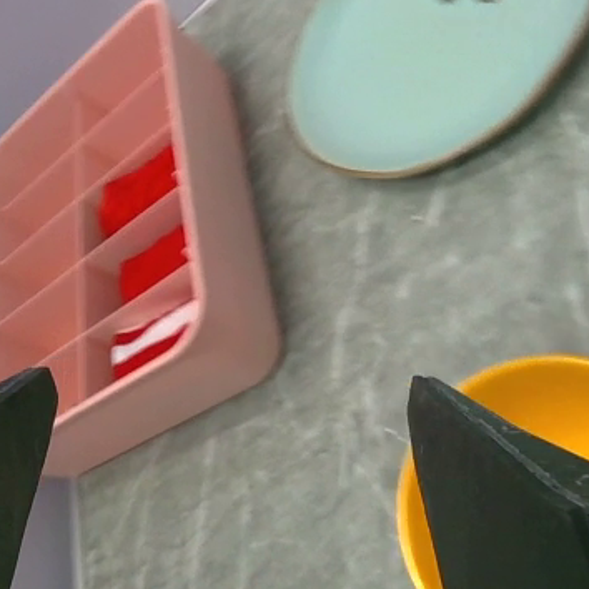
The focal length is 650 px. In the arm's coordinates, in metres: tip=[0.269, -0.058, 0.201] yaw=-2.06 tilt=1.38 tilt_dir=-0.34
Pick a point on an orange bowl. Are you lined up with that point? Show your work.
Orange bowl: at (588, 406)
Going straight down, the gripper lands at: (511, 505)
Gap right in the picture ≈ 0.045 m
Gap up in the picture ≈ 0.028 m
Picture right, in the arm's axes = (cos(yaw), sin(yaw)) = (cos(-2.06), sin(-2.06)) = (-0.470, -0.883)
Picture up, in the arm's axes = (-sin(yaw), cos(yaw)) = (0.883, -0.470)
Move = gap right × picture right + gap up × picture up = 0.045 × (-0.470, -0.883) + 0.028 × (0.883, -0.470) = (0.004, -0.053) m
New position = tip + move = (0.269, -0.058) + (0.004, -0.053) = (0.273, -0.111) m
Distance to move = √(0.004² + (-0.053)²) = 0.053 m
Lined up (within 0.02 m)? 0.053 ≥ 0.02, so no
